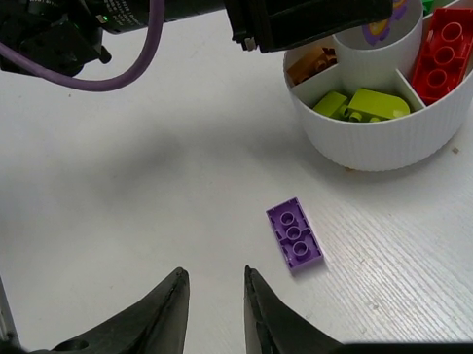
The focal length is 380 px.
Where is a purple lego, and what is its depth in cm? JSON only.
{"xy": [297, 241], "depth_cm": 34.3}
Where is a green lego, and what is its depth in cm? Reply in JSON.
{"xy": [371, 107], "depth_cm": 29.0}
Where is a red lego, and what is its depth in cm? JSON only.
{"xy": [447, 49], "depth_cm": 27.5}
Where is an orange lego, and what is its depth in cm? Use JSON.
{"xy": [321, 56], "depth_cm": 32.1}
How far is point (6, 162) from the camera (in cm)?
58.6
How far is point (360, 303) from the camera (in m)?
0.321
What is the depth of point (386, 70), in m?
0.278
